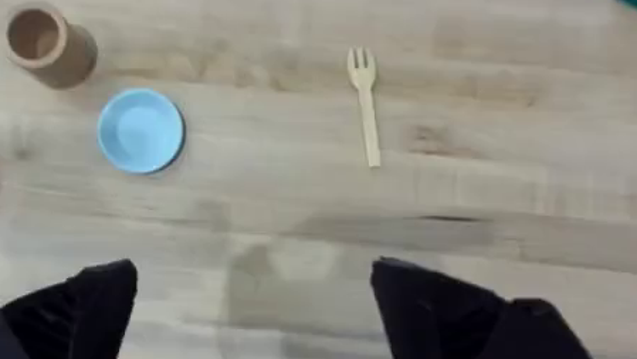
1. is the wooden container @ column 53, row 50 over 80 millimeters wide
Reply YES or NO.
NO
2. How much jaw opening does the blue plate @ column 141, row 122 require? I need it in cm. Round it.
8 centimeters
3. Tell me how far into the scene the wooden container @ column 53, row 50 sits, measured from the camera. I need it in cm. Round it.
44 centimeters
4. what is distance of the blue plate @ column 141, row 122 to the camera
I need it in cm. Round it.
49 centimeters
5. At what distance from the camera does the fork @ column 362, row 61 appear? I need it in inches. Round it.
19 inches
